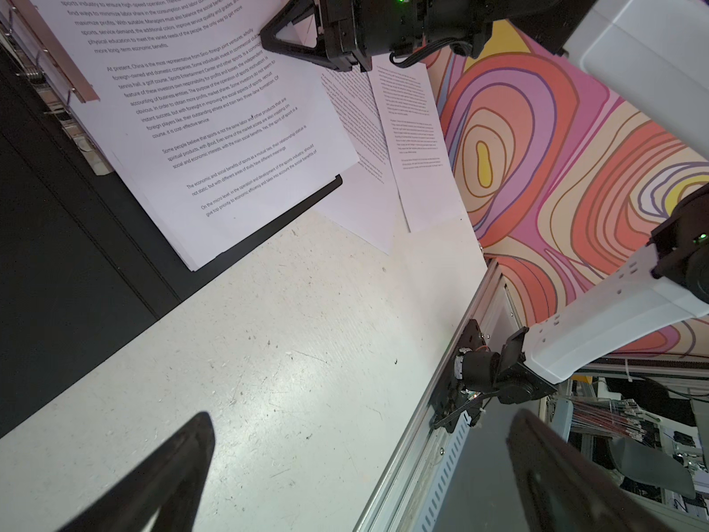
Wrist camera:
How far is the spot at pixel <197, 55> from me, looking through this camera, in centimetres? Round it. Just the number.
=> 29
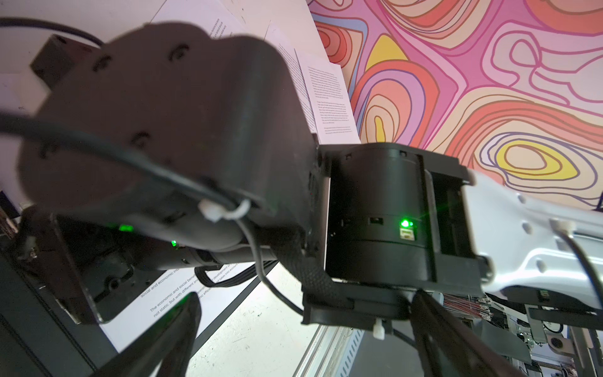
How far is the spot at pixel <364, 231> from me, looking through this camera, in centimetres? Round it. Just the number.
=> 10
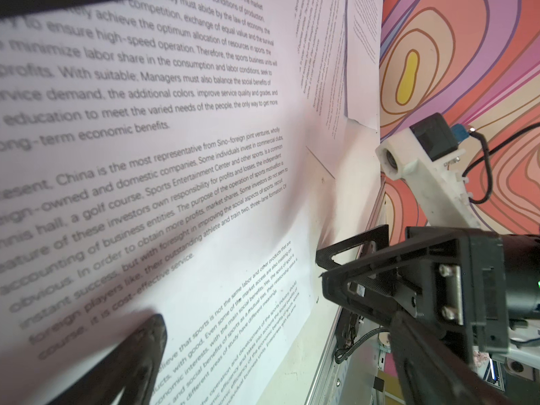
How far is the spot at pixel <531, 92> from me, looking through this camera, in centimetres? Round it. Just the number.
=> 37
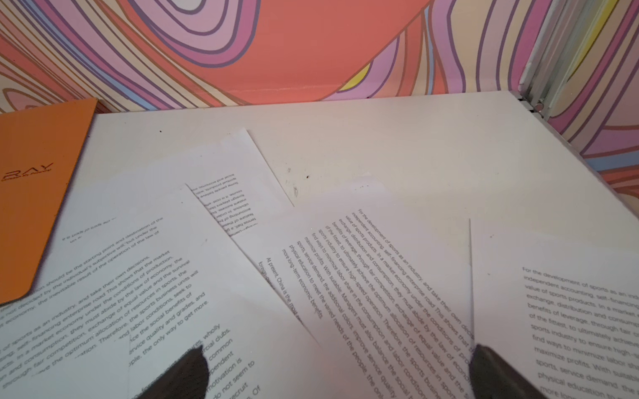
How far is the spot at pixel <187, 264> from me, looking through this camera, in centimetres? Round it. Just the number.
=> 21
